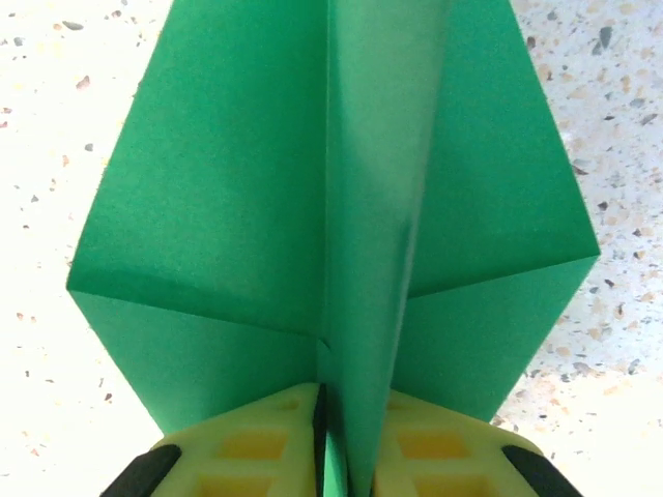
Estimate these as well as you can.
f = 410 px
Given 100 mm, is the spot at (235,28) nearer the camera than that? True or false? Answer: true
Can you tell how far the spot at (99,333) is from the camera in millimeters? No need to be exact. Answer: 86 mm
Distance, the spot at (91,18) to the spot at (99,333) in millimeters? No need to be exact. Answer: 67 mm
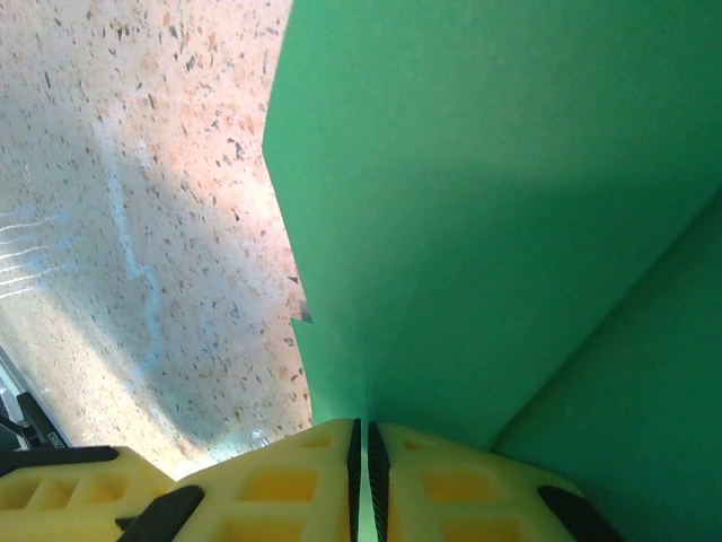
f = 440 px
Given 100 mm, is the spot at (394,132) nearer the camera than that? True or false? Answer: true
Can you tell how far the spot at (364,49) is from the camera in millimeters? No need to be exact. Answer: 64 mm
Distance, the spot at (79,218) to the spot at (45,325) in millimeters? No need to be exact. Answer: 154 mm
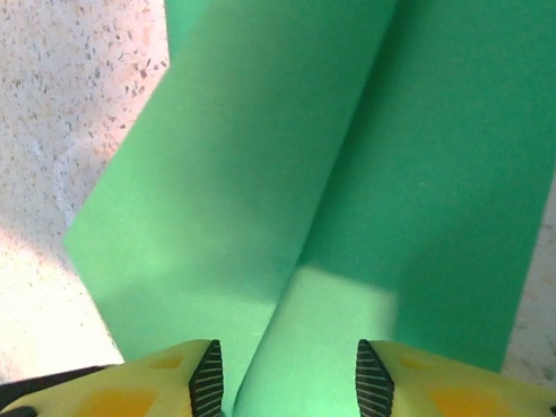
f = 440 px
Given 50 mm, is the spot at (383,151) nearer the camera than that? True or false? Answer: false
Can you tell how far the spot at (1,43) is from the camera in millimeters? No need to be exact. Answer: 202 mm
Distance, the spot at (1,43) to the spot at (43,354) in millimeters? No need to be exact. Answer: 220 mm
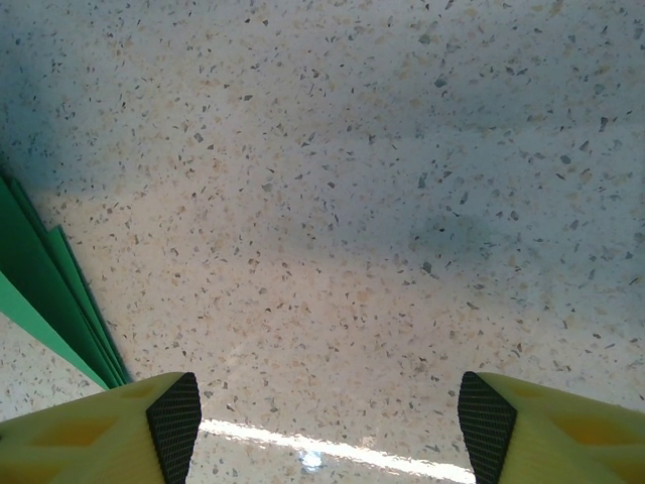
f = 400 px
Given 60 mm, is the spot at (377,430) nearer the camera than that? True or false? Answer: false
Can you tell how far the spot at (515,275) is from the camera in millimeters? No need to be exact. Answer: 138 mm
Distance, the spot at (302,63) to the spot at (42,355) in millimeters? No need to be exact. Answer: 195 mm
